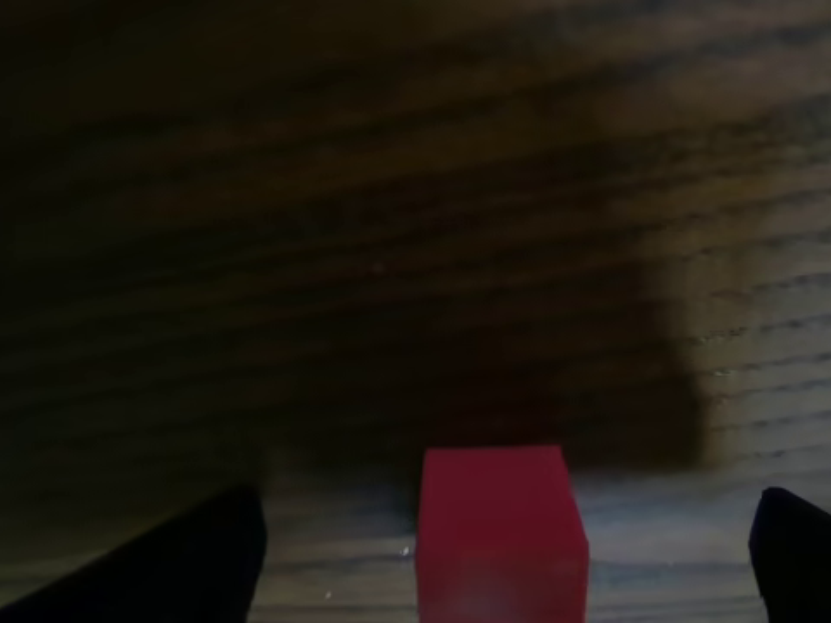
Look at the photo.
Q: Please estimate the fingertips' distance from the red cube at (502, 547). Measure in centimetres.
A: 1.9 cm
